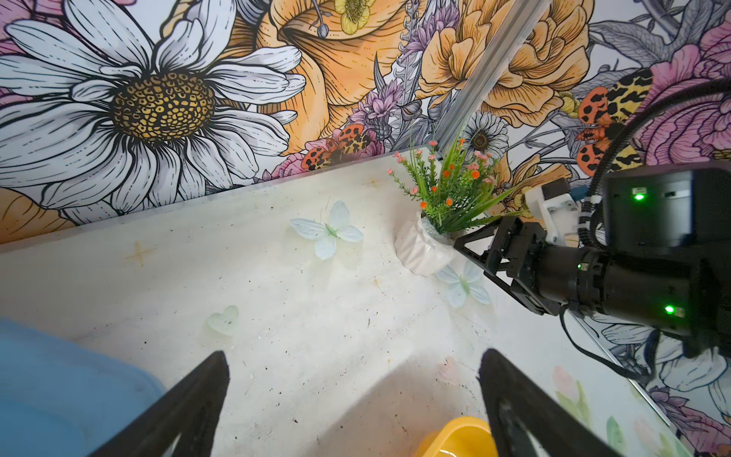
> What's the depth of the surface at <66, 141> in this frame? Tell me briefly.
Around 10.6 inches.
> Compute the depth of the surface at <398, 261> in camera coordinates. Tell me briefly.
Somewhere near 17.0 inches.
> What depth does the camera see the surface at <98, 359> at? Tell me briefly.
Depth: 5.0 inches.
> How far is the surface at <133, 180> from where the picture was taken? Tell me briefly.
13.3 inches, roughly.
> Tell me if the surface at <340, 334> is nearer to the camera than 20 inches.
Yes
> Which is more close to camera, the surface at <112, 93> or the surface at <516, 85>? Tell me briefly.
The surface at <112, 93>, I think.
